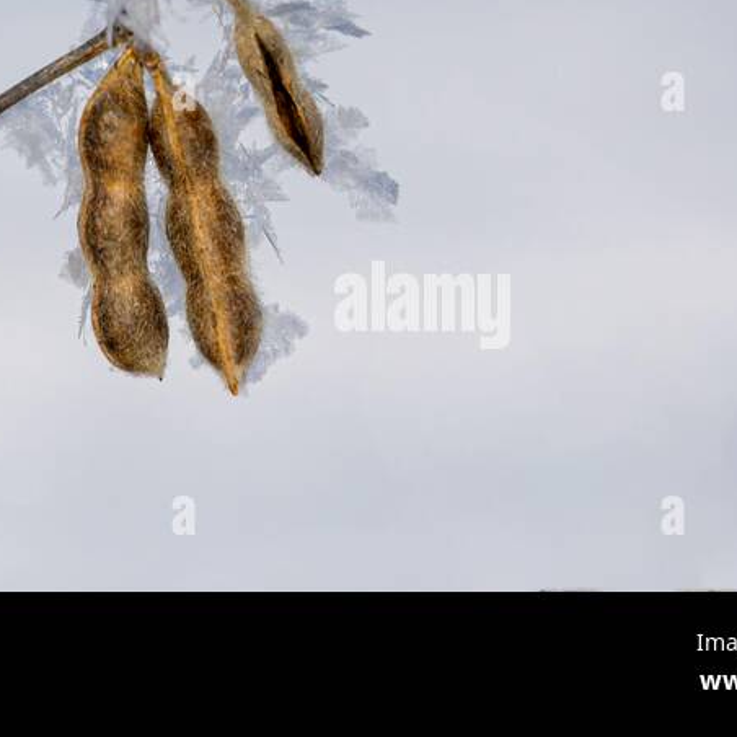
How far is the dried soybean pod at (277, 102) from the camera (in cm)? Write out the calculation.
Endpoints: (241, 12), (322, 174)
Actual size ≈ 2.6 cm
Size in the image = √((322 − 241)² + (174 − 12)²) = 181 px
Focal length ≈ 5780 px
Distance = focal length × actual size ÷ size in the image = 5780 × 2.6 ÷ 181 = 83.0 cm
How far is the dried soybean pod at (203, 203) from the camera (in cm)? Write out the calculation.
Endpoints: (164, 64), (229, 391)
Actual size ≈ 4.8 cm
Size in the image = √((229 − 164)² + (391 − 64)²) = 333 px
Distance = focal length × actual size ÷ size in the image = 5780 × 4.8 ÷ 333 = 83.3 cm
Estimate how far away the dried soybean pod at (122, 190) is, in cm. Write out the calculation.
Endpoints: (126, 45), (157, 377)
Actual size ≈ 4.8 cm
Size in the image = √((157 − 126)² + (377 − 45)²) = 333 px
Distance = focal length × actual size ÷ size in the image = 5780 × 4.8 ÷ 333 = 83.3 cm
